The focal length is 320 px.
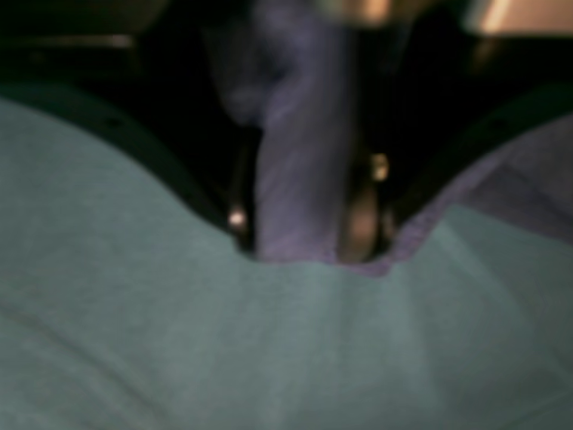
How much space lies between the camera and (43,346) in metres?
0.103

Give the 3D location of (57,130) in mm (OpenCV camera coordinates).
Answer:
(-66, -24, 98)

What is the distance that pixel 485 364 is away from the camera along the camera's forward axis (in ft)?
0.680

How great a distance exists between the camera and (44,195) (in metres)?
0.099

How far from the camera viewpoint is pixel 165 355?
118 mm

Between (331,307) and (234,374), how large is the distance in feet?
0.162

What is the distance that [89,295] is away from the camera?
0.106 meters

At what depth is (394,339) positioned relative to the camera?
6.61 inches

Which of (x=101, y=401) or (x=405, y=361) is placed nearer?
(x=101, y=401)

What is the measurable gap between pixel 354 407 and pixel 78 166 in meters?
0.160

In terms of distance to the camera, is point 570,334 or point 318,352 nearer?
point 318,352

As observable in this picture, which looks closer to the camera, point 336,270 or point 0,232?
point 0,232

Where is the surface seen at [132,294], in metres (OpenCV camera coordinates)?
(-0.051, 0.027, 0.111)

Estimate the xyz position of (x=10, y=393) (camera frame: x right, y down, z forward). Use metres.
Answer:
(-0.083, 0.054, 0.100)

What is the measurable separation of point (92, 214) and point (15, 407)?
0.063m

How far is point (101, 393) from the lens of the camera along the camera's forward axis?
0.111 m

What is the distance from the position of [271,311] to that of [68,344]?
6.8cm

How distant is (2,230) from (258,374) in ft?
0.329

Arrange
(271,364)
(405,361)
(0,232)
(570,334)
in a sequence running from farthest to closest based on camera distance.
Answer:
(570,334) → (405,361) → (271,364) → (0,232)

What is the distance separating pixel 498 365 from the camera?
21.4cm

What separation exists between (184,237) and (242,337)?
4.7 cm

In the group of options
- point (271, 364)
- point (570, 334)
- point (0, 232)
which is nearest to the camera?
point (0, 232)

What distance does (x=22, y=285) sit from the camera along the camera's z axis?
3.89 inches
